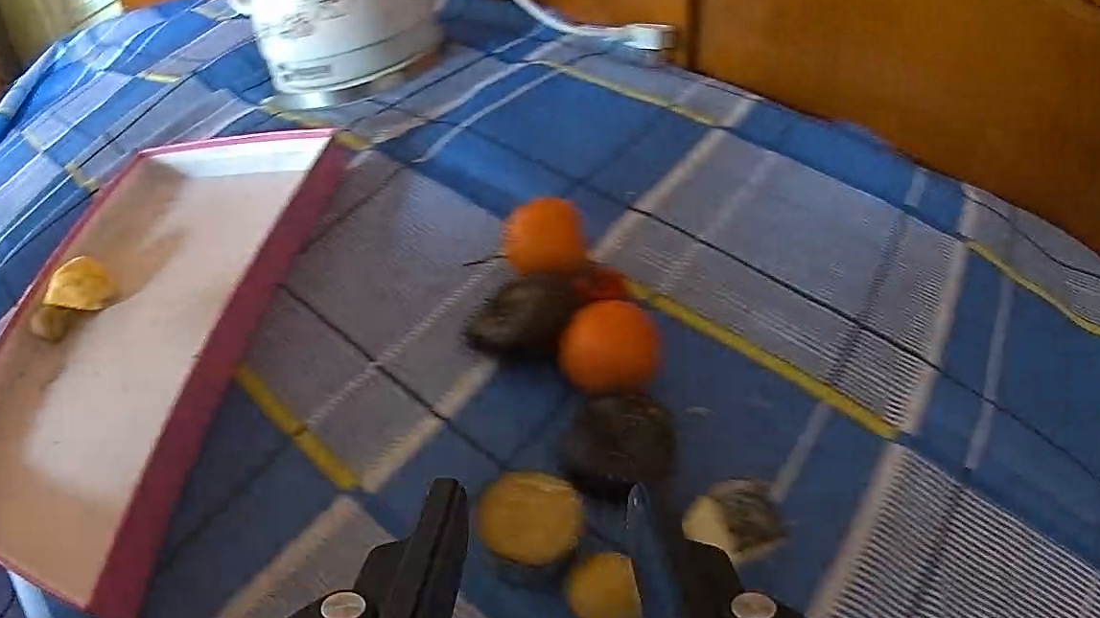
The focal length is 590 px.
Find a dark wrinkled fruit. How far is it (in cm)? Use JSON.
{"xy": [620, 440], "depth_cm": 20.9}
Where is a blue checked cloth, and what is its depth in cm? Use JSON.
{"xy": [993, 445], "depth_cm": 21.3}
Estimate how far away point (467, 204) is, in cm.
31.9
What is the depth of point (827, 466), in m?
0.219
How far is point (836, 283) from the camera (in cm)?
27.5
